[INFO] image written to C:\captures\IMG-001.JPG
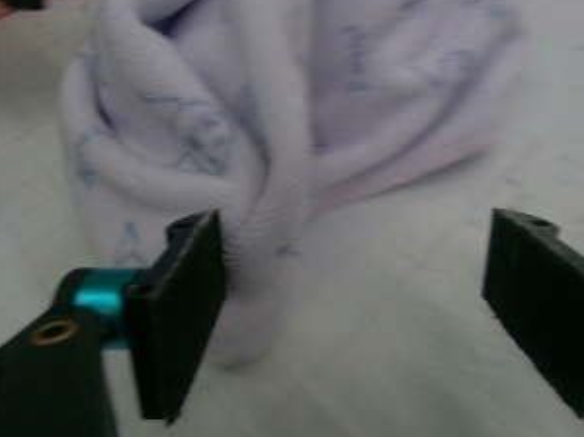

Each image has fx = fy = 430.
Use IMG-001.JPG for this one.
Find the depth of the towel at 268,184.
11.2 cm

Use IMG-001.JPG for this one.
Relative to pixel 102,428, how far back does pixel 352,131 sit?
9.5 cm

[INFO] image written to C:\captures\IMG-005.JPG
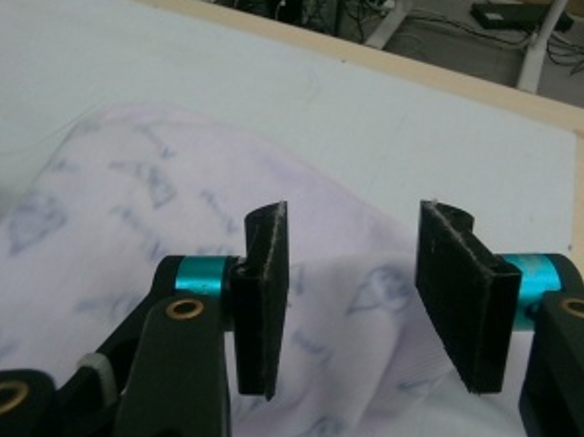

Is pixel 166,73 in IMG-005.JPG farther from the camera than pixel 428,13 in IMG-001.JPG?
yes

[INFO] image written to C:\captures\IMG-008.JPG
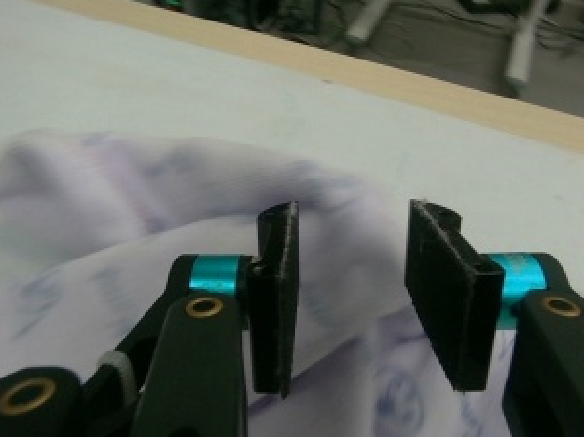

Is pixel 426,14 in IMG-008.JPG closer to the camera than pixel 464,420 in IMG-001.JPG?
no

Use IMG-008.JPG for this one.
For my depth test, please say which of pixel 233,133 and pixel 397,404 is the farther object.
pixel 233,133

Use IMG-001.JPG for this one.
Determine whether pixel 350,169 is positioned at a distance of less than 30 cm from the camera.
yes

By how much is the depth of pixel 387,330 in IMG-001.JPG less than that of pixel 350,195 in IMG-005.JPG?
13.9 cm

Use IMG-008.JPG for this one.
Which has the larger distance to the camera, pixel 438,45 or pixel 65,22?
pixel 438,45

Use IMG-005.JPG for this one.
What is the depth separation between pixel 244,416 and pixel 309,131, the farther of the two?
13.4 cm

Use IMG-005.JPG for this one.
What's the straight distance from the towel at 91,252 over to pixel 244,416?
11.0 cm

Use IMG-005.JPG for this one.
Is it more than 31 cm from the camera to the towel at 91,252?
no

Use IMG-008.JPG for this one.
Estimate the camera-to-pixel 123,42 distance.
33.2 cm

